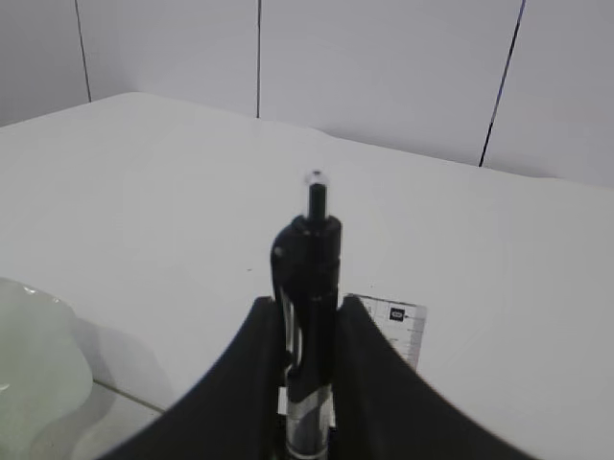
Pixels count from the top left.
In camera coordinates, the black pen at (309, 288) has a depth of 0.11 m.
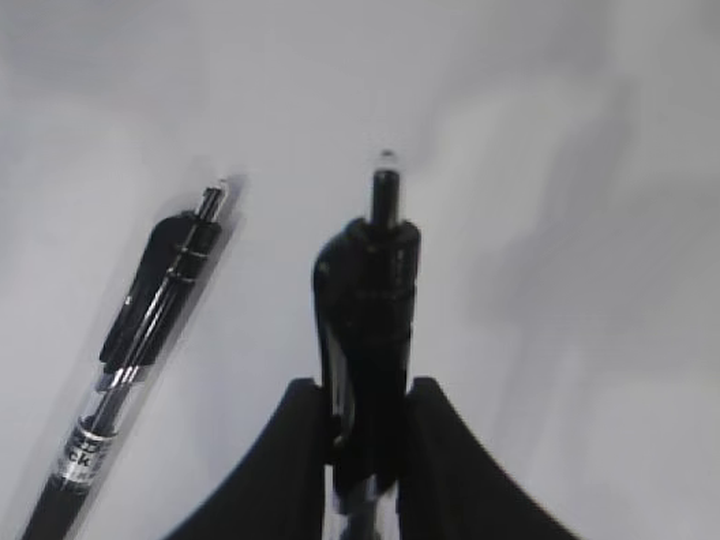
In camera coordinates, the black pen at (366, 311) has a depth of 0.10 m.
